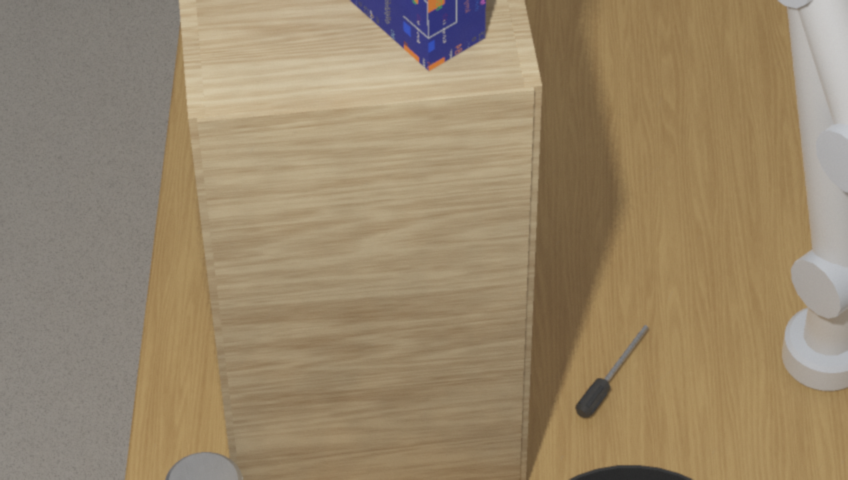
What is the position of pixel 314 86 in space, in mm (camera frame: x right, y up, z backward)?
(-80, 111, -1766)

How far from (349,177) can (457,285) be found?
16.3cm

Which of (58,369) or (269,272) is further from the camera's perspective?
(58,369)

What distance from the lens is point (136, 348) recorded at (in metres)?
3.073

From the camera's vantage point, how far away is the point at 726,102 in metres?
2.464

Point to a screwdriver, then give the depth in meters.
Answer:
[603, 384], 2.217 meters

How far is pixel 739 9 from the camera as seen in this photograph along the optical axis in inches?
100.38

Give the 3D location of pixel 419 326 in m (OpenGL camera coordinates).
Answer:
(-0.004, -0.070, -1.958)

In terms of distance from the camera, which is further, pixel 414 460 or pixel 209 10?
pixel 414 460

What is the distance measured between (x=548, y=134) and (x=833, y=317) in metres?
0.401

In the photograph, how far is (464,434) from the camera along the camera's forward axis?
2.080 meters

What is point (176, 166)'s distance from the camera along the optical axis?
7.924ft

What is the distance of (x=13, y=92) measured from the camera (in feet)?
11.028

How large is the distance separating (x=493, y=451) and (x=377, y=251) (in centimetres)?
30.1

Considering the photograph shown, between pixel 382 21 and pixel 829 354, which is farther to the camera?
pixel 829 354

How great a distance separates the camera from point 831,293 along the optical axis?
2125 millimetres

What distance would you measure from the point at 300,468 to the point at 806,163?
505 mm

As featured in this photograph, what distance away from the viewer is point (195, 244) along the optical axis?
235.0 centimetres
